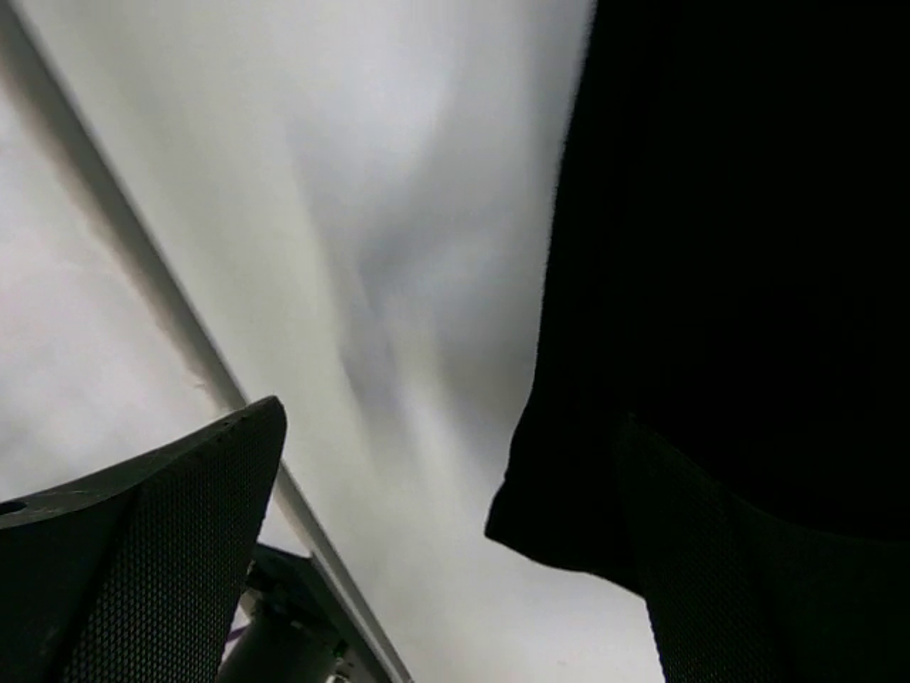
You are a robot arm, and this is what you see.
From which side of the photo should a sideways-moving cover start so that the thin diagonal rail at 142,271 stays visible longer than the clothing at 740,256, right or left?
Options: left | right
right
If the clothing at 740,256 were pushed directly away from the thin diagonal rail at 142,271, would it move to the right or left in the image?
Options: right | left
right
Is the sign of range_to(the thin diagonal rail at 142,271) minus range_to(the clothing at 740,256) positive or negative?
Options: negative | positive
positive
